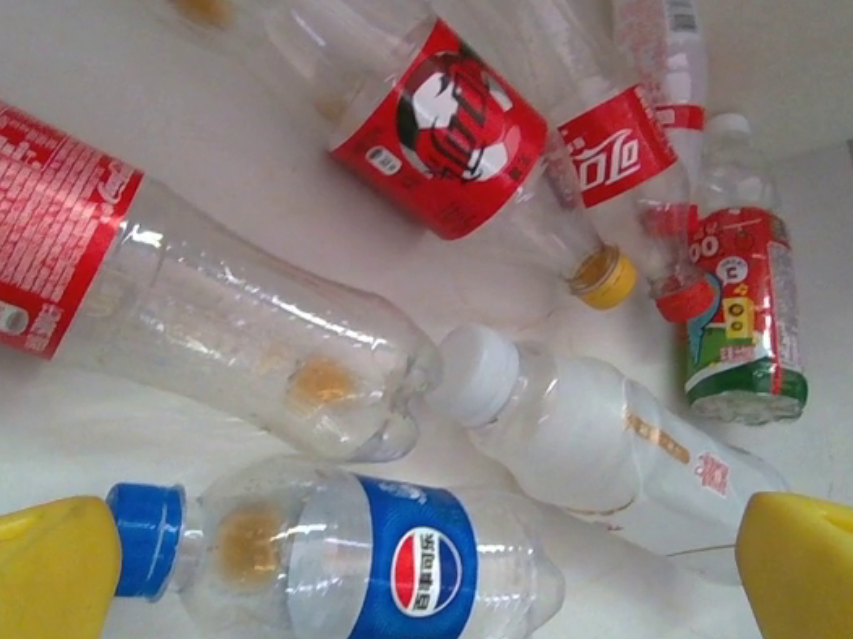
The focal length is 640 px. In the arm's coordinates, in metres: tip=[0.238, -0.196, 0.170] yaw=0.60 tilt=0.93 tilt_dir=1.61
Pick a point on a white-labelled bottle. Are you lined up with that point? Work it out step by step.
White-labelled bottle: at (589, 445)
Spot straight below the gripper: (196, 510)
Gap right in the image ≈ 0.145 m
Gap up in the image ≈ 0.021 m
Image right, in the arm's axes = (cos(yaw), sin(yaw)) = (cos(0.60), sin(0.60)) = (0.825, 0.565)
Image up, in the arm's axes = (-sin(yaw), cos(yaw)) = (-0.565, 0.825)
Move = gap right × image right + gap up × image up = 0.145 × (0.825, 0.565) + 0.021 × (-0.565, 0.825) = (0.108, 0.099) m
New position = tip + move = (0.238, -0.196) + (0.108, 0.099) = (0.346, -0.097) m
Length of the move = √(0.108² + 0.099²) = 0.147 m
Lined up (within 0.02 m)? 0.147 ≥ 0.02, so no
